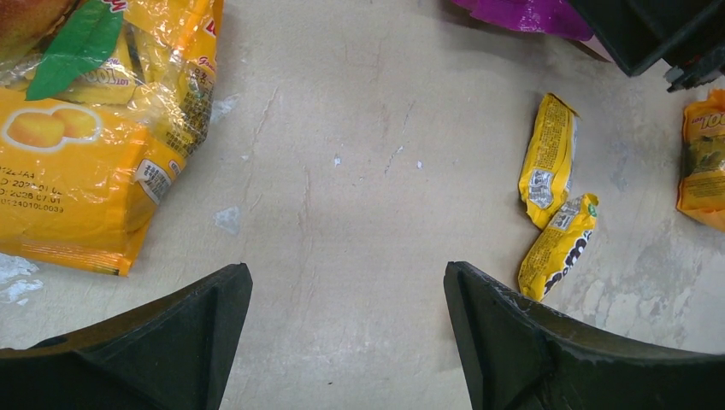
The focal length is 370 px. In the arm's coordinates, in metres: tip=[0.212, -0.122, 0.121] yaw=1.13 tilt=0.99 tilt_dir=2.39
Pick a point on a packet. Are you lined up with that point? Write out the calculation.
Packet: at (562, 241)
Where the gripper would land if lowered straight down: (284, 258)
Error right in the picture ~ 0.232 m
Error up in the picture ~ 0.013 m
Picture right, in the arm's axes = (cos(yaw), sin(yaw)) = (cos(1.13), sin(1.13)) = (0.427, 0.904)
Picture up, in the arm's axes = (-sin(yaw), cos(yaw)) = (-0.904, 0.427)
Move = error right * picture right + error up * picture up = 0.232 * (0.427, 0.904) + 0.013 * (-0.904, 0.427) = (0.087, 0.215) m
Goal = tip + move = (0.212, -0.122) + (0.087, 0.215) = (0.299, 0.093) m
Length of the move = sqrt(0.087**2 + 0.215**2) = 0.232 m
Lined up (within 0.02 m)? 0.232 >= 0.02, so no
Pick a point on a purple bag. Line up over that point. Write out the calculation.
Purple bag: at (532, 16)
Where the gripper would land if lowered straight down: (284, 258)
Error right in the picture ~ 0.172 m
Error up in the picture ~ 0.188 m
Picture right, in the arm's axes = (cos(yaw), sin(yaw)) = (cos(1.13), sin(1.13)) = (0.427, 0.904)
Picture up, in the arm's axes = (-sin(yaw), cos(yaw)) = (-0.904, 0.427)
Move = error right * picture right + error up * picture up = 0.172 * (0.427, 0.904) + 0.188 * (-0.904, 0.427) = (-0.097, 0.236) m
Goal = tip + move = (0.212, -0.122) + (-0.097, 0.236) = (0.115, 0.114) m
Length of the move = sqrt((-0.097)**2 + 0.236**2) = 0.255 m
Lined up to begin with (within 0.02 m)? 0.255 >= 0.02, so no
